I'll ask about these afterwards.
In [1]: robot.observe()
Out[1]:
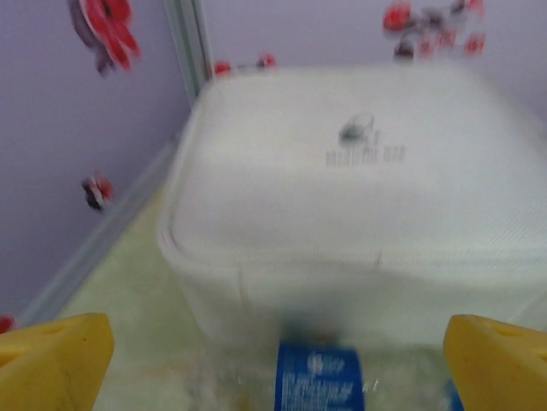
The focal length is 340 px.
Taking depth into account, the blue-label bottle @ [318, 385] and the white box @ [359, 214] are 8.8 cm apart.
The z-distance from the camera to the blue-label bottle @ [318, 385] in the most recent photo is 15.6 cm.
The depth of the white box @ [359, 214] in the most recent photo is 18.5 cm.
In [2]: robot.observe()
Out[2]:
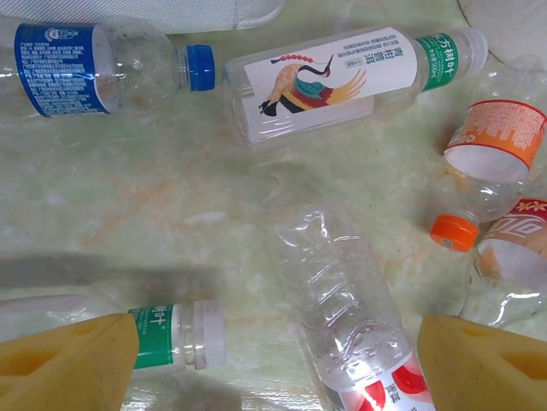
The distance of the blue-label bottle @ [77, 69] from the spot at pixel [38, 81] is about 2.3 cm.
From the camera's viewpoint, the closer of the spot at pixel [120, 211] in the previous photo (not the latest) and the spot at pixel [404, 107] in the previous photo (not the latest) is the spot at pixel [404, 107] in the previous photo (not the latest).
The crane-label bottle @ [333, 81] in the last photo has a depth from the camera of 21.4 cm.
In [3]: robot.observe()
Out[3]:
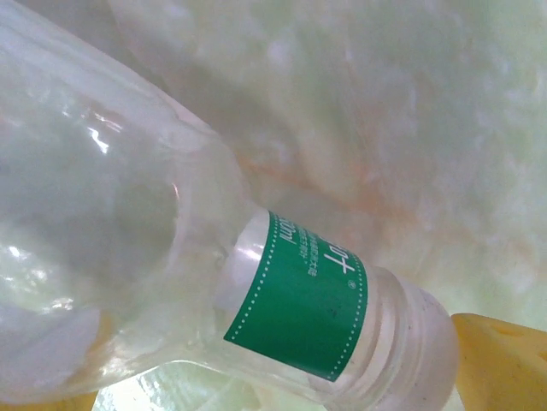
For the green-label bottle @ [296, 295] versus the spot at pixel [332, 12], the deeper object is the spot at pixel [332, 12].
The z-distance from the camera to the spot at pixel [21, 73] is 9.8 cm.
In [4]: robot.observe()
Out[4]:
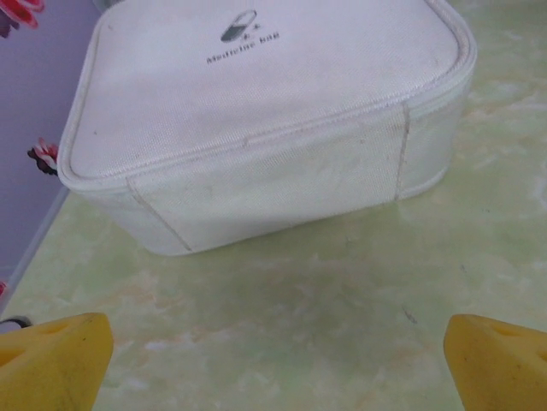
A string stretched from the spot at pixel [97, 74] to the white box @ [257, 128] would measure 15.0 cm.
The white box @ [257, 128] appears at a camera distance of 18.0 cm.
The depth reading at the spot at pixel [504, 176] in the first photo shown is 19.9 cm.
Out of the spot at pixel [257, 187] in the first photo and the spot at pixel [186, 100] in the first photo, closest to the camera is the spot at pixel [257, 187] in the first photo.
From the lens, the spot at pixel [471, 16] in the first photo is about 36.0 cm away.
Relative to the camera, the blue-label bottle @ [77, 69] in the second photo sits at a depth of 19.6 cm.
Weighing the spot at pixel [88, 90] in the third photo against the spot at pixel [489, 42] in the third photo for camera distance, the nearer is the spot at pixel [88, 90] in the third photo.
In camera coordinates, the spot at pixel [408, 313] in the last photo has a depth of 19.9 cm.
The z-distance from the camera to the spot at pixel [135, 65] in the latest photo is 24.2 cm.
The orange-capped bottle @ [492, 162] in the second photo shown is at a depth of 24.5 cm.
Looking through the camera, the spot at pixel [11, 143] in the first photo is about 27.1 cm away.
